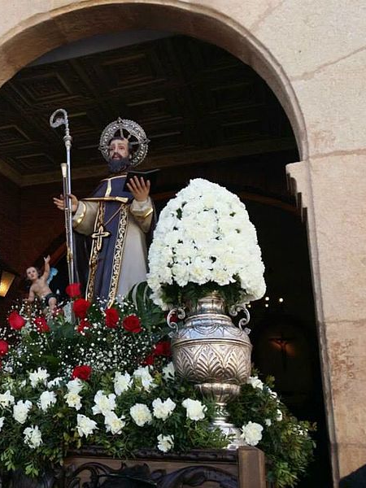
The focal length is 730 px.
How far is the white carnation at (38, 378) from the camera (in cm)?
345.5
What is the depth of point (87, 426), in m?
3.068
